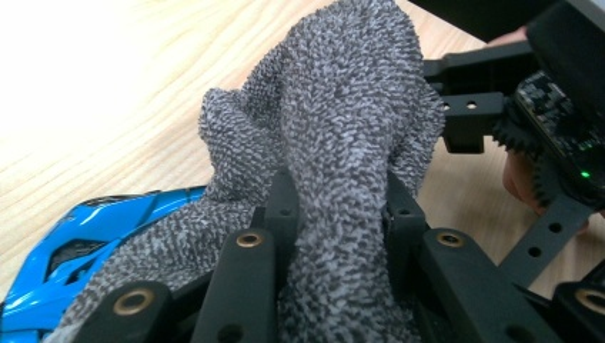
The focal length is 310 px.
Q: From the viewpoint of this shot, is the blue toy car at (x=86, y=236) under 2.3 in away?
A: No.
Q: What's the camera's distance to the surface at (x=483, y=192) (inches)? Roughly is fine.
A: Roughly 8 in.
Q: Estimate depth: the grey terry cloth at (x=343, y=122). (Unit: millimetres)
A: Somewhere near 81 mm.
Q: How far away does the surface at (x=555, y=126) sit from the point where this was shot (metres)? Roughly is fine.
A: It's about 0.10 m away.
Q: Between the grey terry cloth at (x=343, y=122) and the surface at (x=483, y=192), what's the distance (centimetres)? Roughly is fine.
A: My estimate is 15 cm.
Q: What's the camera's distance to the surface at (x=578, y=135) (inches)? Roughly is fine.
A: That's 4 in.
